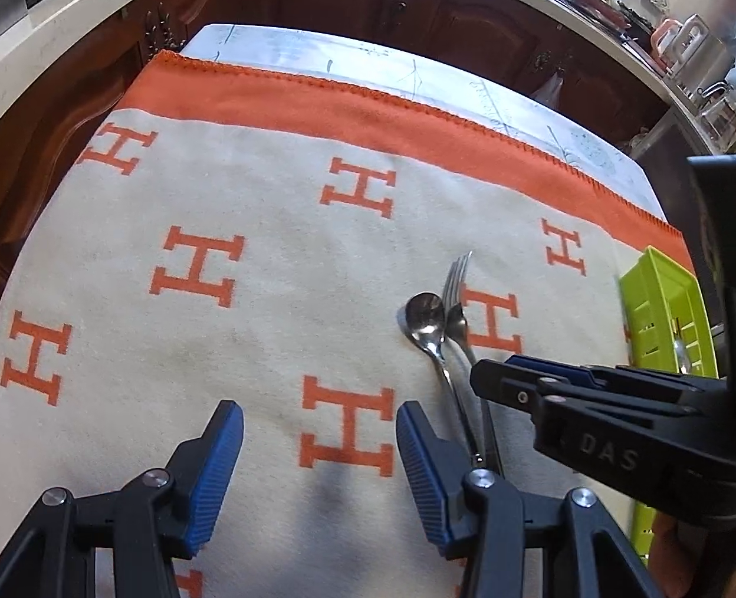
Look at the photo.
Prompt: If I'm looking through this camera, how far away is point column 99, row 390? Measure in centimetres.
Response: 13.8 centimetres

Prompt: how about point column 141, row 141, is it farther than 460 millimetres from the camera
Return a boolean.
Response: False

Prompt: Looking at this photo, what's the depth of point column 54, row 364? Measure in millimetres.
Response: 134 millimetres

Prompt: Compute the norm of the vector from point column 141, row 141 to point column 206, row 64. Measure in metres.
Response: 0.108 metres

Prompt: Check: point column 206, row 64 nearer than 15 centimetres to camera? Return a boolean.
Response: False

